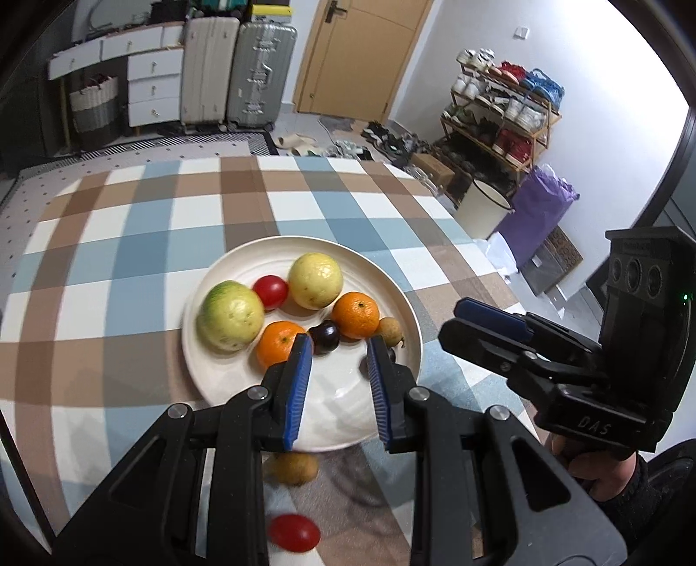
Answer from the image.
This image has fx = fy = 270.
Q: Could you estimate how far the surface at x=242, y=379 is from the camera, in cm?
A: Approximately 18.4 centimetres
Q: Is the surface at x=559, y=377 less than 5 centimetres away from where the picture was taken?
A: Nope
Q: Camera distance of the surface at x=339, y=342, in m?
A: Approximately 0.229 metres
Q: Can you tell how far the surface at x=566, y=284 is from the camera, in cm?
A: Approximately 112.5 centimetres
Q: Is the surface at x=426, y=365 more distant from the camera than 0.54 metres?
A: Nope
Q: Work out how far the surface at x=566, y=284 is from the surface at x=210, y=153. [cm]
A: Approximately 211.5 centimetres
